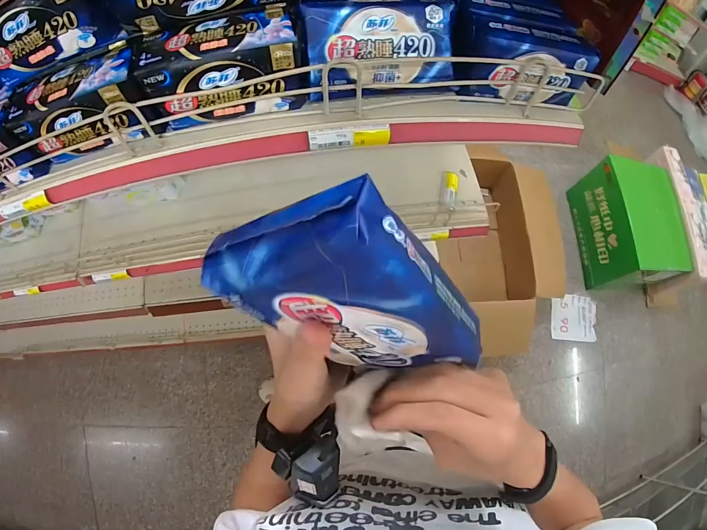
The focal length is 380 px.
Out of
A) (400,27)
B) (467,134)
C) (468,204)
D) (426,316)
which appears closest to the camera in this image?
(426,316)

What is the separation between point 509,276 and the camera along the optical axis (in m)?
1.466

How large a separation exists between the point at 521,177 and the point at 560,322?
2.136 ft

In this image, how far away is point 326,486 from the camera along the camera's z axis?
239 mm

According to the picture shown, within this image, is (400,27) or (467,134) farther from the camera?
(467,134)

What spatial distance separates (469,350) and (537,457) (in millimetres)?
117

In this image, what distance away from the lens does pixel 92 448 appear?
1.140 m

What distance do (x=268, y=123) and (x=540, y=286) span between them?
1224 mm

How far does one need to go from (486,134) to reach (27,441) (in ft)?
6.322

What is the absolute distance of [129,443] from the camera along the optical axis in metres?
1.199

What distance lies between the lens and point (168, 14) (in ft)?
0.780

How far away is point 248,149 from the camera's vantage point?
0.346m

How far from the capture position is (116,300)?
0.877 metres

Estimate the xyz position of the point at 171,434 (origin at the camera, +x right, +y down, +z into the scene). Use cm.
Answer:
(-68.8, 66.3, 125.9)

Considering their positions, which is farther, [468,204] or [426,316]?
[468,204]

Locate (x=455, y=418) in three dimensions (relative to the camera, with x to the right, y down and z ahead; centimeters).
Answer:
(5.9, 8.1, 19.3)

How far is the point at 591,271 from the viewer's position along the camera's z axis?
151.4 centimetres

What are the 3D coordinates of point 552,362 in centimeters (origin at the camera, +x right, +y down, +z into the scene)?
(88.9, 39.5, 147.1)

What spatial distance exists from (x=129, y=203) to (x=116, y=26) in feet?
1.477

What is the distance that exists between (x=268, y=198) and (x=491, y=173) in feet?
3.643

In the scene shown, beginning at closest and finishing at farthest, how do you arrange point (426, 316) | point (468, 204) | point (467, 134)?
point (426, 316), point (467, 134), point (468, 204)

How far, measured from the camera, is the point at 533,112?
1.199ft
